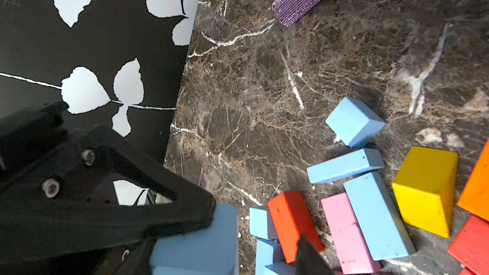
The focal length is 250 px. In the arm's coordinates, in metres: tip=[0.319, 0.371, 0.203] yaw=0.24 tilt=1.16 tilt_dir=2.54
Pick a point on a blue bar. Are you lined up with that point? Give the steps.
Blue bar: pixel (196, 264)
Where the gripper would land if it went straight down: (223, 246)
Error right in the picture ≈ 0.003 m
Error up in the picture ≈ -0.003 m
Picture right, in the arm's axes = (cos(yaw), sin(yaw)) = (cos(0.24), sin(0.24)) = (0.971, 0.238)
Picture up, in the arm's axes = (-sin(yaw), cos(yaw)) = (-0.238, 0.971)
Move = error right × picture right + error up × picture up = 0.003 × (0.971, 0.238) + (-0.003) × (-0.238, 0.971) = (0.004, -0.002) m
Target = tip + move = (0.319, 0.371) + (0.004, -0.002) = (0.323, 0.369) m
Distance to move = √(0.004² + (-0.002)²) = 0.004 m
Lined up (within 0.02 m)? 0.004 < 0.02, so yes
